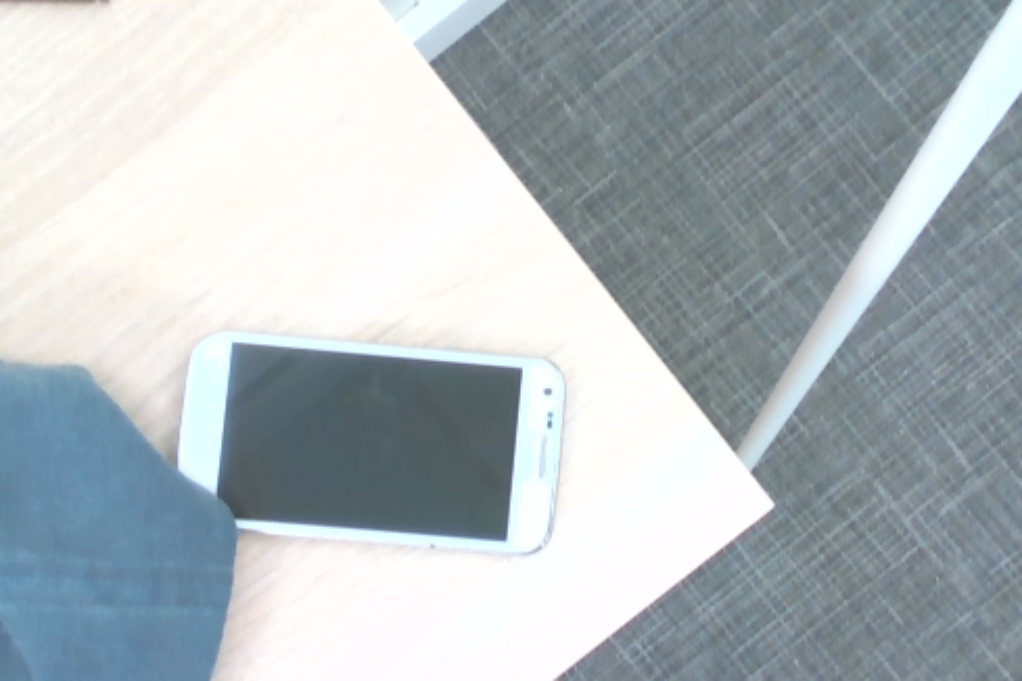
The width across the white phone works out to 6.7 centimeters.
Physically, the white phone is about 13.1 centimeters in length.
